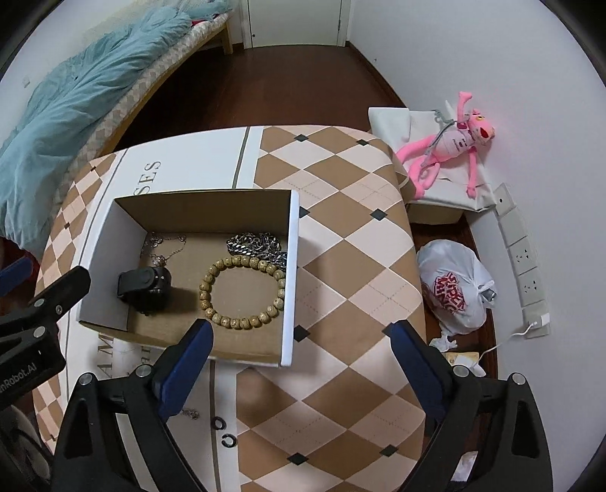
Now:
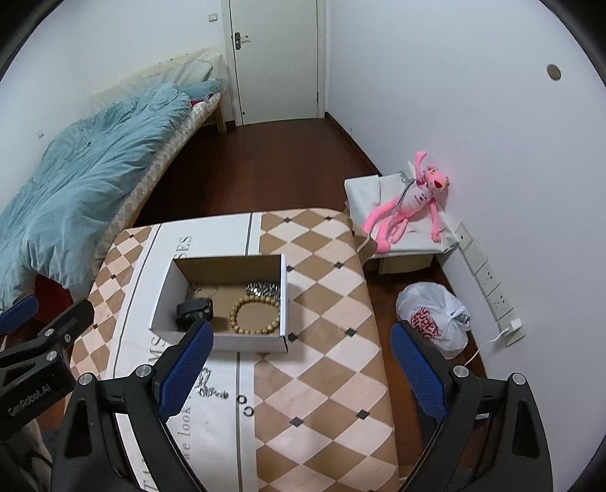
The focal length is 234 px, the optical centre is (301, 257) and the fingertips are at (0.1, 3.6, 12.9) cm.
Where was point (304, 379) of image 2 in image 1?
[314, 402]
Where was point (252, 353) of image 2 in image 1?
[234, 359]
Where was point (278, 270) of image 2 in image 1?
[286, 216]
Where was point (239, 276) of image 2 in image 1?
[221, 223]
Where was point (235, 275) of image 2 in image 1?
[214, 221]
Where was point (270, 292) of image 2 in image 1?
[267, 252]
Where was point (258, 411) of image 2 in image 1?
[243, 441]
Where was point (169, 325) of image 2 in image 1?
[106, 304]
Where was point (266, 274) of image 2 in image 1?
[265, 221]
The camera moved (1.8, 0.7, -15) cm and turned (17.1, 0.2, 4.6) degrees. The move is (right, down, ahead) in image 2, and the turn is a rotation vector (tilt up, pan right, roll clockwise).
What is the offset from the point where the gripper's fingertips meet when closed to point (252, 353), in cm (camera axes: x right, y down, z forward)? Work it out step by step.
Match in image 1: (234, 359)
Lens distortion: significant, but it mostly cancels in the depth
With the camera's turn undone = (234, 359) rotated by (-17.1, -0.2, -4.6) degrees = (232, 465)
Shift in y = 465 - 353 = 112 px
Pixels from centre = 465 - 257 = 208 px
Depth = (focal length · move down - pixels from centre · move ahead) / shift = (234 · 0.7 - 208 · (-15)) / 112 = (163.8 - (-3120)) / 112 = 3283.8 / 112 = 29.3 cm
Right of the camera ≈ -6.6 cm
Down from the camera ≈ 13.0 cm
From the fingertips = (right, down, depth) - fingertips = (-6.6, 13.0, 29.3) - (0.1, 3.6, 12.9) = (-6.7, 9.4, 16.4) cm
Between the fingers? no
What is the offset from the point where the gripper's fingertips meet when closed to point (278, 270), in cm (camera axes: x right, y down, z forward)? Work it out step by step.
Match in image 1: (286, 216)
Lens distortion: small
With the camera's turn undone = (286, 216) rotated by (-17.1, -0.2, -4.6) degrees = (285, 288)
Shift in y = 288 - 270 = 18 px
Pixels from centre = 288 - 257 = 31 px
Depth = (focal length · move down - pixels from centre · move ahead) / shift = (234 · 0.7 - 31 · (-15)) / 18 = (163.8 - (-465)) / 18 = 628.8 / 18 = 34.9 cm
Right of the camera = (x - centre x) · depth / focal length = (278 - 301) · 34.9 / 234 = -3.4 cm
Down from the camera = (y - centre y) · depth / focal length = (270 - 257) · 34.9 / 234 = 1.9 cm
From the fingertips = (right, down, depth) - fingertips = (-3.4, 1.9, 34.9) - (0.1, 3.6, 12.9) = (-3.5, -1.7, 22.0) cm
Between the fingers? no
